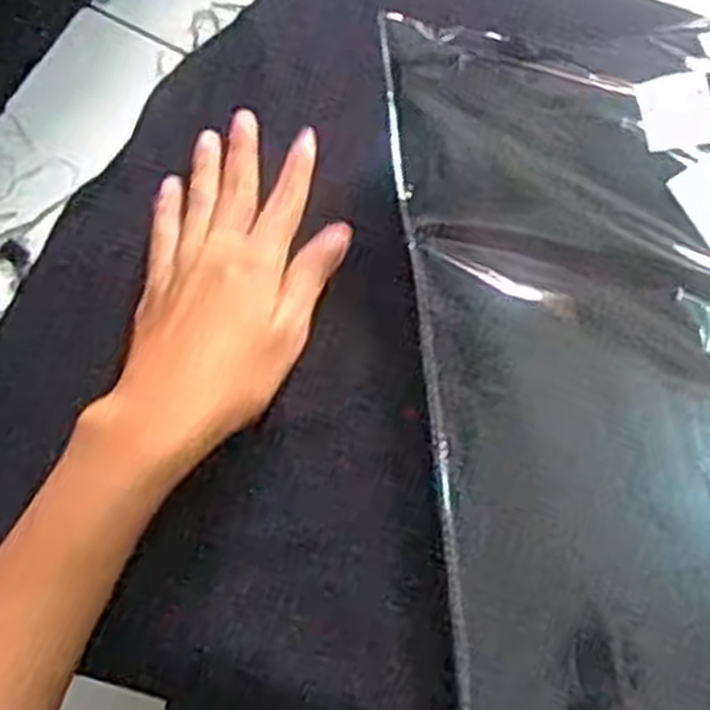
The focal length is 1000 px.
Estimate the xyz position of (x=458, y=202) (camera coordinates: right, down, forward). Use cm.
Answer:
(4.8, -7.1, 46.3)

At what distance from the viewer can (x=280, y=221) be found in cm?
48.3

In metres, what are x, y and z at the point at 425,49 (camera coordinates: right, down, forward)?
(0.033, -0.147, 0.471)

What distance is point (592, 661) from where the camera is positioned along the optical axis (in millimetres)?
410

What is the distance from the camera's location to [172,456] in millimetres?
419

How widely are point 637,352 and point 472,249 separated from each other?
0.088 metres

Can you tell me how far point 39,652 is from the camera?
418mm

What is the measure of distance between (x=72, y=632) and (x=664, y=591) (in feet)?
0.767

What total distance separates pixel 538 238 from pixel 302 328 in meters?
0.114

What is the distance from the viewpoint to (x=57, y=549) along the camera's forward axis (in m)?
0.414

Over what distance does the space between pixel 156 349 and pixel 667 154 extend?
0.240 m

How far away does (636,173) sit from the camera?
44.3 cm

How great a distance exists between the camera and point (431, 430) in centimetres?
43.7

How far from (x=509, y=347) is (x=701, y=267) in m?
0.093

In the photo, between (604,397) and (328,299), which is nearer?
(604,397)

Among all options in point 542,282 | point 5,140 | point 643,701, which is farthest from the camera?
point 5,140

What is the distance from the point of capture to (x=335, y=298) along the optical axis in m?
0.479

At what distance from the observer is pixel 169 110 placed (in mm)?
532

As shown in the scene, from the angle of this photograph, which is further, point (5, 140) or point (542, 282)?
point (5, 140)

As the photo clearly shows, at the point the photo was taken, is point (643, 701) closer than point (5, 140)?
Yes

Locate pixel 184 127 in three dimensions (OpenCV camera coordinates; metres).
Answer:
(-0.088, -0.119, 0.526)

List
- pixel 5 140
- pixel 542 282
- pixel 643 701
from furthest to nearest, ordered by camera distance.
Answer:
pixel 5 140, pixel 542 282, pixel 643 701

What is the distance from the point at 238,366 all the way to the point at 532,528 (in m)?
0.140
